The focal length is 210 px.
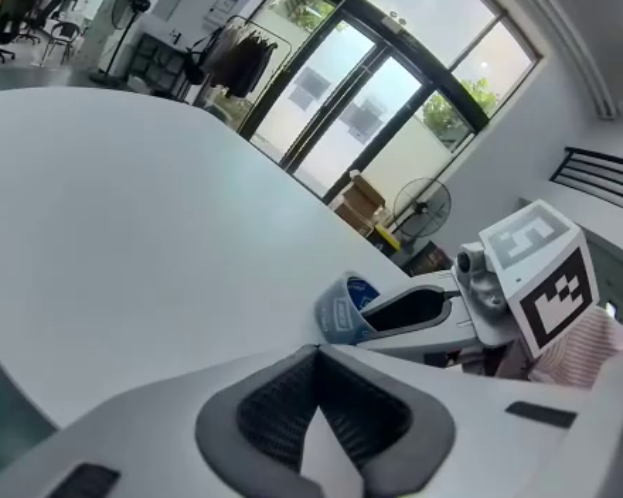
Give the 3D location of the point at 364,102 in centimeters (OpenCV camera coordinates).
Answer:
(69.2, -192.4, 243.0)

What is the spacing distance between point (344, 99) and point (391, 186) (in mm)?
1342

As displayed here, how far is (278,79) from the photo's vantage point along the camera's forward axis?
7.774ft

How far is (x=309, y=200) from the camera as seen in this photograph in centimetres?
48.6

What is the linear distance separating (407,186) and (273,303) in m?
3.081

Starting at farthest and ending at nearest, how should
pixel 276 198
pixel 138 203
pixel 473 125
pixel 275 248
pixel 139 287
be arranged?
1. pixel 473 125
2. pixel 276 198
3. pixel 275 248
4. pixel 138 203
5. pixel 139 287

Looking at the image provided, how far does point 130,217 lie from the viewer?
0.512ft

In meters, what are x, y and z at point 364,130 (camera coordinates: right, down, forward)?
(0.708, -1.586, 2.598)

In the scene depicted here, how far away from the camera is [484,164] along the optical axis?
2.298m

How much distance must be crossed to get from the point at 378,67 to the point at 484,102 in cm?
159.8

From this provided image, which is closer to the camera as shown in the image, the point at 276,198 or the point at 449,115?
the point at 276,198

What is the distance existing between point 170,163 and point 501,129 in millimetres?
3585

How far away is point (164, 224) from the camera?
177mm

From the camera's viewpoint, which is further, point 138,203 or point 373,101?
point 373,101

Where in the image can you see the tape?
(343, 310)

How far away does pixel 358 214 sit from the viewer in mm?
2411

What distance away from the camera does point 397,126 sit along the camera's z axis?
2492mm

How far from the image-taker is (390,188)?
287.4cm
